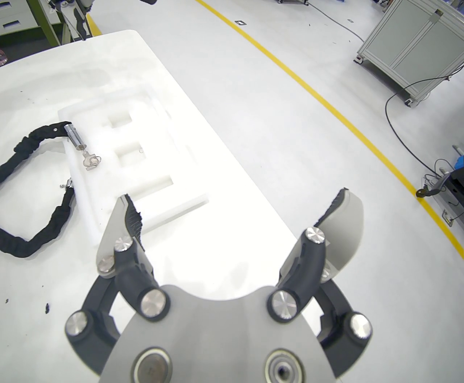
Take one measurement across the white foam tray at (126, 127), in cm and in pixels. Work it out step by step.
Actual span ≈ 20.4 cm
Edge pixels: (72, 179), (184, 144)
Span in pixels = sqrt((184 - 72)^2 + (179 - 144)^2) = 117 px
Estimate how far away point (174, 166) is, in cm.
33.3
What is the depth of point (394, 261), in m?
1.021
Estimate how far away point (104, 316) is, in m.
0.069
